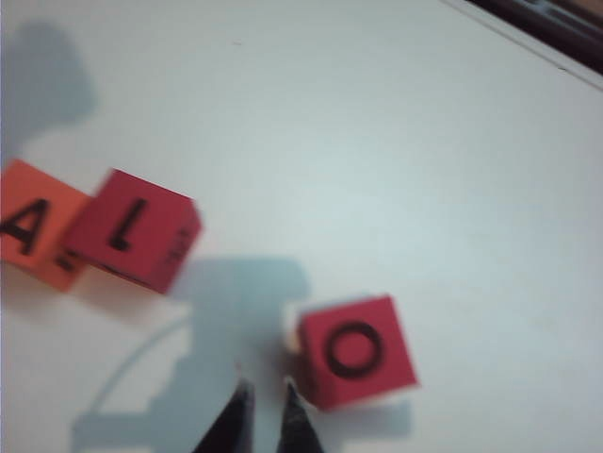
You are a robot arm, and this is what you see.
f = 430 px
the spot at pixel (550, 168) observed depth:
13.0 in.
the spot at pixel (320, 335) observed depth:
8.7 in.
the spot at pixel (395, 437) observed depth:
10.0 in.
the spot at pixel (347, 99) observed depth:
13.2 in.
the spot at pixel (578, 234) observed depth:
12.3 in.
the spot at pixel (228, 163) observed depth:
12.0 in.
